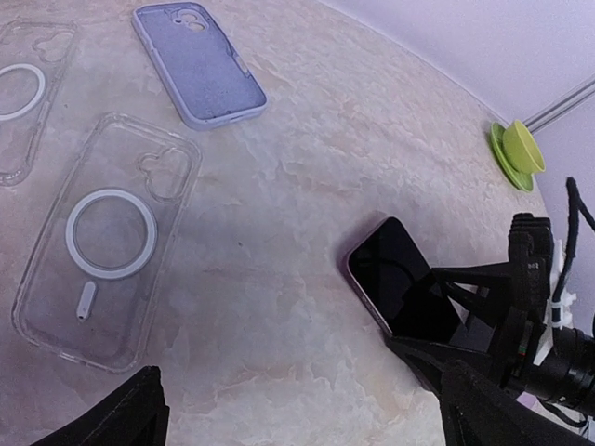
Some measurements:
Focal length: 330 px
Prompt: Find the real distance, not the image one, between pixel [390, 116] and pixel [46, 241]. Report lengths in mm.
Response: 354 millimetres.

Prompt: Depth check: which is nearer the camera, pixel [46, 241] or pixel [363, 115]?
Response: Pixel [46, 241].

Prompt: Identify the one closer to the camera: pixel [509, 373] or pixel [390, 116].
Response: Pixel [509, 373].

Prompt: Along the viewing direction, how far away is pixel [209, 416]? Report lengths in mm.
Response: 158 millimetres.

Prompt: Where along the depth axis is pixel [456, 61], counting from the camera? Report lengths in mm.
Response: 541 millimetres.

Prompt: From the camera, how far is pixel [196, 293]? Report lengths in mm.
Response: 183 millimetres.

